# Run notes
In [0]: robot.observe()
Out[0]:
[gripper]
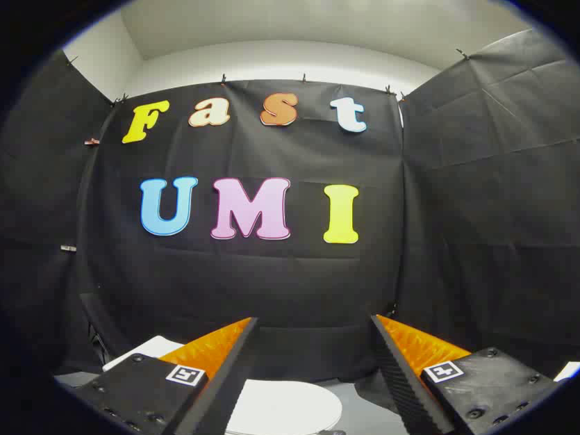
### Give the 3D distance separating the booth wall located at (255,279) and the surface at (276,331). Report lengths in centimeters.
That's roughly 32.8 cm.

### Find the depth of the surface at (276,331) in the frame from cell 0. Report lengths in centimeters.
Looks like 96.5 cm.

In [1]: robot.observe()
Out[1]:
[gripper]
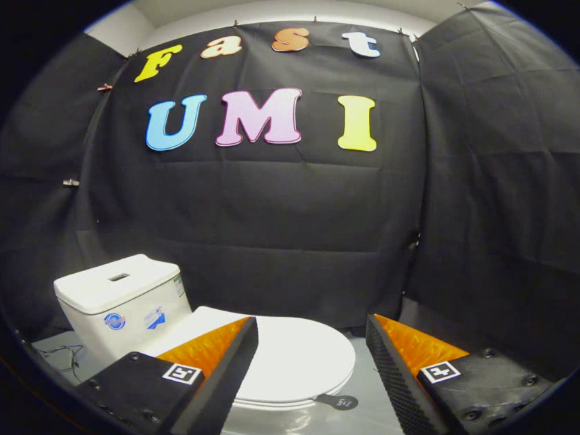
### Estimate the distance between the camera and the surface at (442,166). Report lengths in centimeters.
About 77.6 cm from the camera.

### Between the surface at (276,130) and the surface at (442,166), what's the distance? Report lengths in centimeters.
Around 74.6 cm, point to point.

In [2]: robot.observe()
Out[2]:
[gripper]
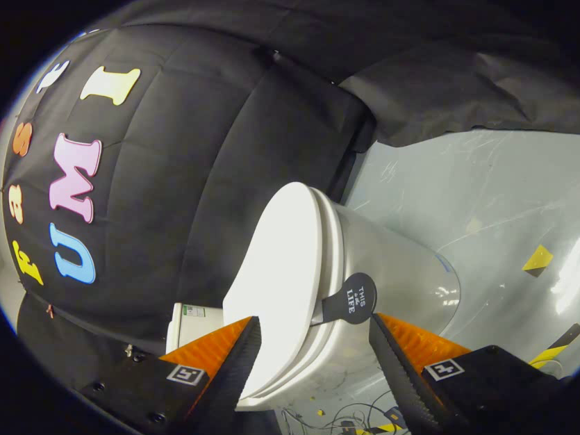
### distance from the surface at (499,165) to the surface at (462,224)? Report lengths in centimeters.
They're about 20.8 cm apart.

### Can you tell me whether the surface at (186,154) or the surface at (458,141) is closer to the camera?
The surface at (458,141), by the look of it.

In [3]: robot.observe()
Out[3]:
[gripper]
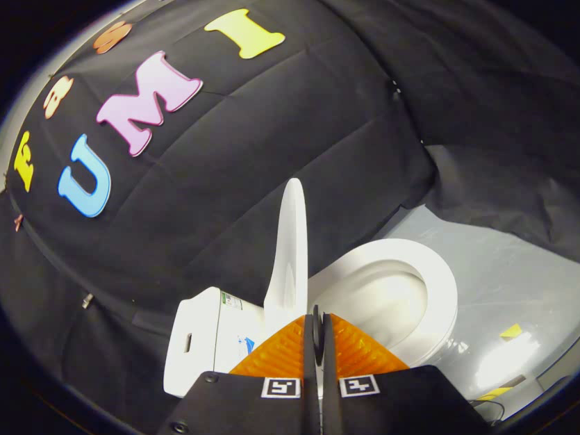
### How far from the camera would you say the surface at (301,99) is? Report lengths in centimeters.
Close to 68.0 cm.

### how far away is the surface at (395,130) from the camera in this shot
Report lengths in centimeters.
It's about 81.4 cm away.

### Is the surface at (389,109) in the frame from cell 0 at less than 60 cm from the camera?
No

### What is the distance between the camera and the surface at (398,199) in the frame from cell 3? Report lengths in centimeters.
The camera is 101.4 cm from the surface at (398,199) in the frame from cell 3.

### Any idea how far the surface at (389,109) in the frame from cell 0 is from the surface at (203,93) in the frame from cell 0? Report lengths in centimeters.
It comes to 115.1 cm.

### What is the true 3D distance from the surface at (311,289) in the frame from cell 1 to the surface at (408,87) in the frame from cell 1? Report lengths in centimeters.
It's about 126.8 cm.

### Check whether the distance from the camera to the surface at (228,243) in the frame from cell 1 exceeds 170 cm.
No

